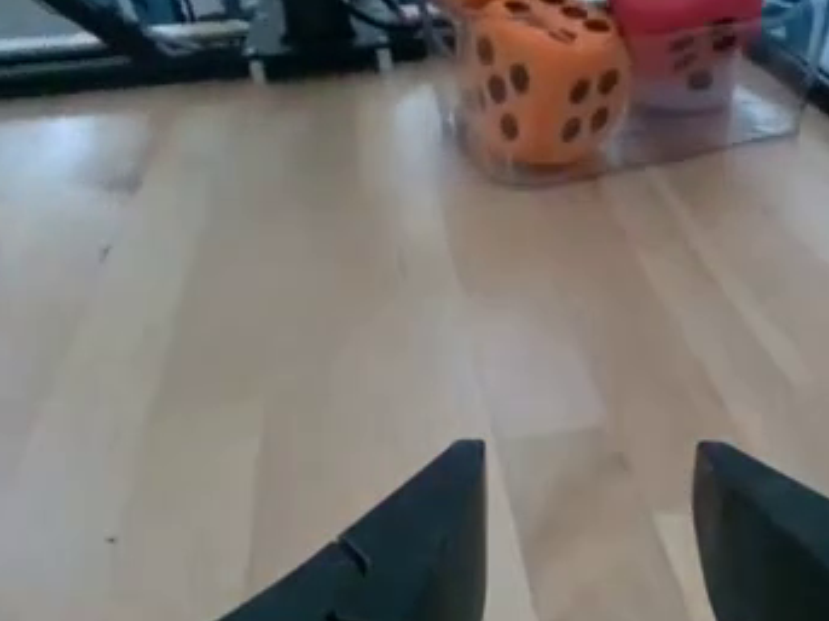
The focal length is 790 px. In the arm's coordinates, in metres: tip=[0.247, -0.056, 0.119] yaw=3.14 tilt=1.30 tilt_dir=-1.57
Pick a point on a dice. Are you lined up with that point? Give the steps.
Dice: pixel (545, 78)
Where the gripper would land if lowered vertically: below the image
Error right in the image ≈ -0.001 m
Error up in the image ≈ 0.374 m
Image right, in the arm's axes = (cos(yaw), sin(yaw)) = (cos(3.14), sin(3.14)) = (-1.000, 0.002)
Image up, in the arm's axes = (-sin(yaw), cos(yaw)) = (-0.002, -1.000)
Move = error right * image right + error up * image up = -0.001 * (-1.000, 0.002) + 0.374 * (-0.002, -1.000) = (0.000, -0.374) m
Target = tip + move = (0.247, -0.056) + (0.000, -0.374) = (0.247, -0.430) m
Distance to move = sqrt(0.000^2 + (-0.374)^2) = 0.374 m
Lined up (within 0.02 m)? 0.374 >= 0.02, so no
